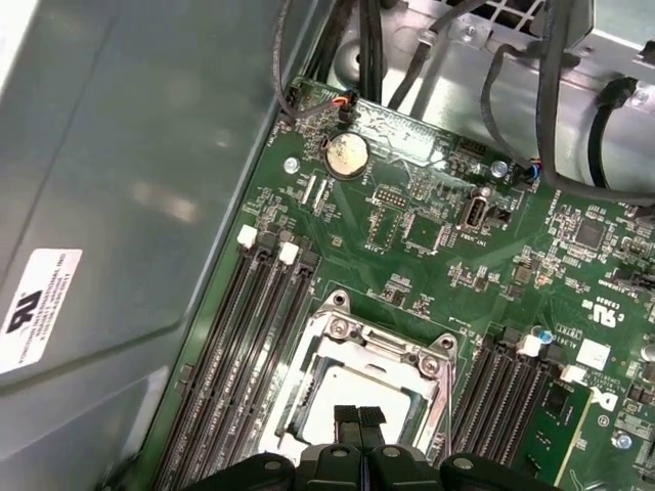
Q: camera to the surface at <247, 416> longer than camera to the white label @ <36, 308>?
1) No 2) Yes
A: 2)
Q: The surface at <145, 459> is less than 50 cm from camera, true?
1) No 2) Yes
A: 2)
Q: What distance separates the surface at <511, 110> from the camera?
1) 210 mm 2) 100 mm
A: 1)
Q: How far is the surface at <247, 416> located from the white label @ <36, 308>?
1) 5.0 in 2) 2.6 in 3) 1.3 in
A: 1)
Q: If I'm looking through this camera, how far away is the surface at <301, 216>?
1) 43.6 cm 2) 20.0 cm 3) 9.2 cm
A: 2)
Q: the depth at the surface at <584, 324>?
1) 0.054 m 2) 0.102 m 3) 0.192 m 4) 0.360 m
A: 3)
